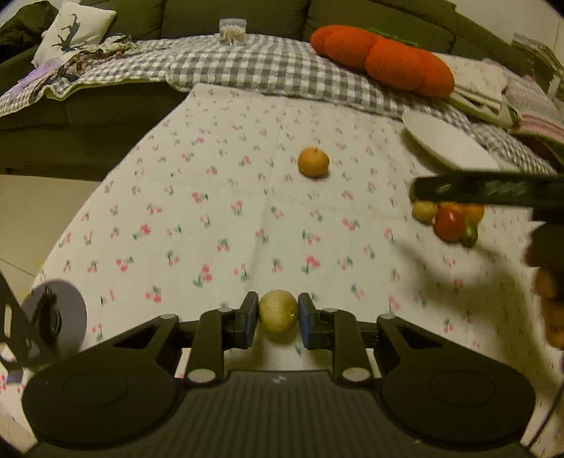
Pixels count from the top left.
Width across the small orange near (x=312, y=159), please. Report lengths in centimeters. 4 centimeters
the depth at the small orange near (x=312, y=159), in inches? 11 inches
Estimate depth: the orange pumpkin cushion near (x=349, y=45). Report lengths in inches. 16 inches
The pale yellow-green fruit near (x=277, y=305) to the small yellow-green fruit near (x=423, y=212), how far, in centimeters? 21 centimeters
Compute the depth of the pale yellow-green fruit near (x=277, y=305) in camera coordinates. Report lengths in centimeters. 14 centimeters
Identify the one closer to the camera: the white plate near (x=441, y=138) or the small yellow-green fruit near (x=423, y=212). The small yellow-green fruit
